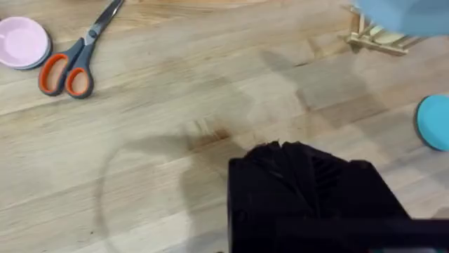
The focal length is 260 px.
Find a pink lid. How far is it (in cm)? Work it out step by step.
Position in the image: (22, 42)
Endpoints: (26, 17), (26, 69)
Apparent span = 69 − 17 = 52 px
Actual span ≈ 8.2 cm
Depth = focal length × actual span / apparent span = 260 × 8.2 / 52 = 41.0 cm
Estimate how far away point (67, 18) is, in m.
0.422
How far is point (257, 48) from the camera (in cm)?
47.3
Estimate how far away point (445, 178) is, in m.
0.508
